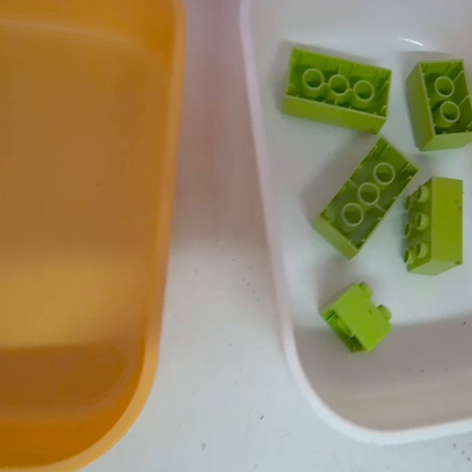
> Suppose the green brick seen at 440,104 and the green lego seen at 339,91 switched positions. On which side of the green brick seen at 440,104 would the green lego seen at 339,91 then be, right or left?
right
> Measured horizontally, which side edge of the photo is a shorter distance from the green lego seen at 339,91: left or right?
right
